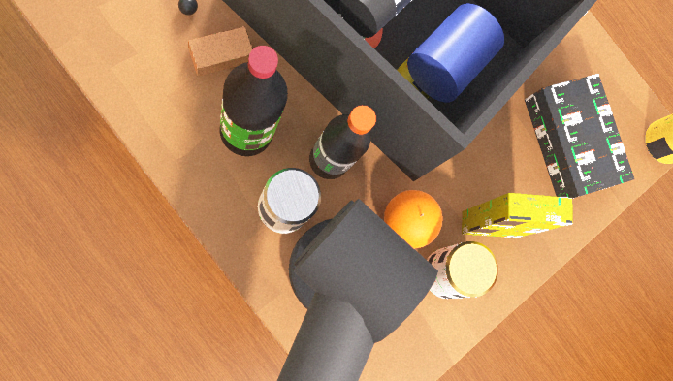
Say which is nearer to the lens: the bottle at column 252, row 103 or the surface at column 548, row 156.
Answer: bottle at column 252, row 103
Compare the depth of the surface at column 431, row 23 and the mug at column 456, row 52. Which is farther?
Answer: surface at column 431, row 23
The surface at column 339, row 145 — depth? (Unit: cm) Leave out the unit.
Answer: 90.0
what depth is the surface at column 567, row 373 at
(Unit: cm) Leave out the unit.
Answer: 184.2
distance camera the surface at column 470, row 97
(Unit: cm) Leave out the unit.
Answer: 111.3
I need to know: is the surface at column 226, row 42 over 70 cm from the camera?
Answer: yes
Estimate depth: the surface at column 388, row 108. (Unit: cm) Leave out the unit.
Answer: 93.5
